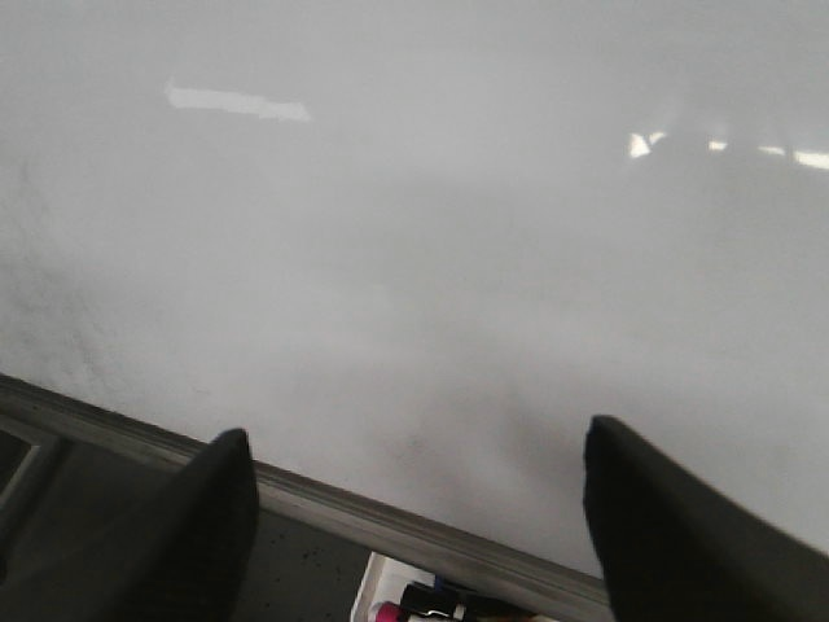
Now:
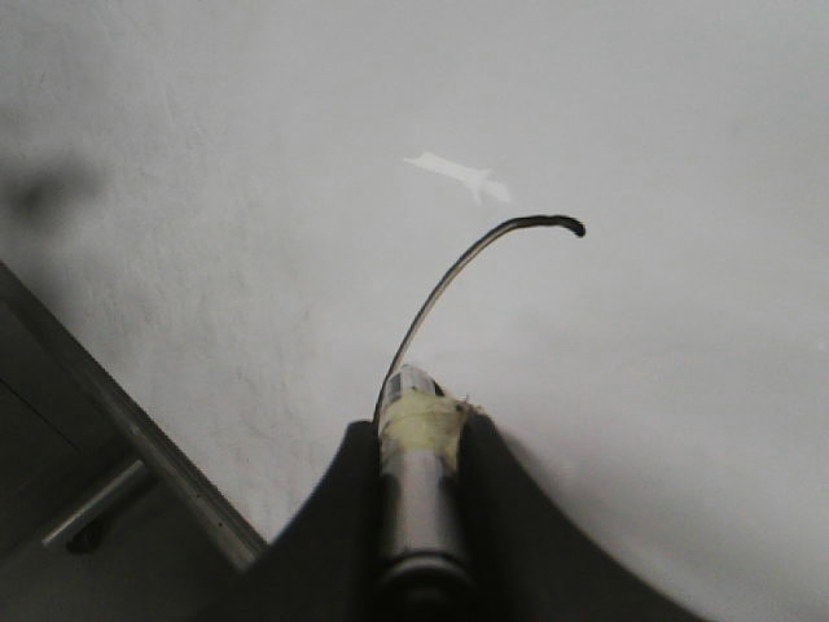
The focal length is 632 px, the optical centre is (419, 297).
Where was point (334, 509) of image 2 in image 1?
on the gripper
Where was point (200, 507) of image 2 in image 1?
[17, 399]
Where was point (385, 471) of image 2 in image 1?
on the gripper
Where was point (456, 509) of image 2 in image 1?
on the gripper
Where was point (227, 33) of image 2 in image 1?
out of view
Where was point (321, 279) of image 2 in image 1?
[28, 134]
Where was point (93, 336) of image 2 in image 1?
out of view
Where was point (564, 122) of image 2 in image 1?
out of view
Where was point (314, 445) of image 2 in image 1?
[84, 289]
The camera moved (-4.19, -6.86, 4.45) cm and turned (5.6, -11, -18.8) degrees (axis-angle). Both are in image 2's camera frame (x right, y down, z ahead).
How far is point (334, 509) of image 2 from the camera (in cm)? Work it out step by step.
Same point in image 1: it moves with the camera, so can't triangulate
Estimated depth ≈ 8.2 cm
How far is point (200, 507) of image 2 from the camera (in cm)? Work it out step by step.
Same point in image 1: (17, 399)
Lens distortion: small
Without the rotation = (17, 399) rotated by (-5.6, 11, 18.8) degrees = (146, 344)
Parallax in y = 344 − 507 = -163 px
Pixels from centre = 344 − 297 = 47 px
Depth = (focal length × move down − pixels from centre × move ahead) / parallax = (632 × (-6.86) − 47 × 4.45) / (-163) = (-4335.52 − 209.15) / (-163) = -4544.67 / (-163) = 27.9 cm
